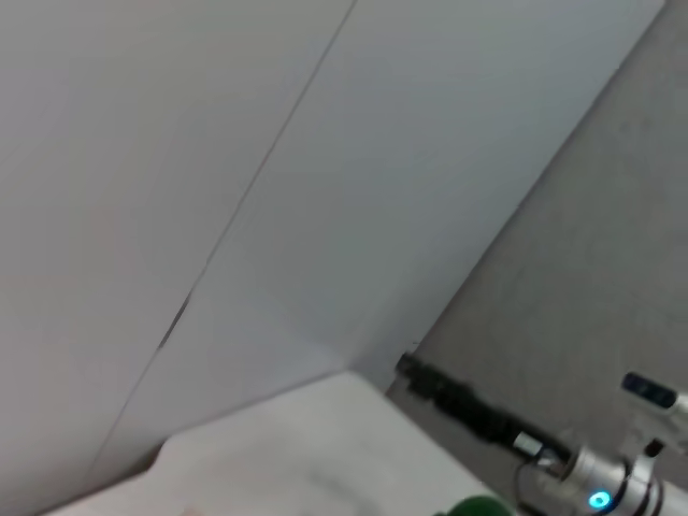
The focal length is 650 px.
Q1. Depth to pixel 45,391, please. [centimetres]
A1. About 40.9 cm.

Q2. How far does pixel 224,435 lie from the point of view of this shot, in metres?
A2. Pixel 224,435 sits about 0.633 m away.

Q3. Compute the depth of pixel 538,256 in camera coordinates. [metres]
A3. Looks like 1.095 m.

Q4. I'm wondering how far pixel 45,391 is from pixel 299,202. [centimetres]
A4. Just about 21.8 cm.

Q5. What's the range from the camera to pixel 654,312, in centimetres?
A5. About 101.5 cm from the camera.

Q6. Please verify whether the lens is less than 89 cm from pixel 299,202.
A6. Yes

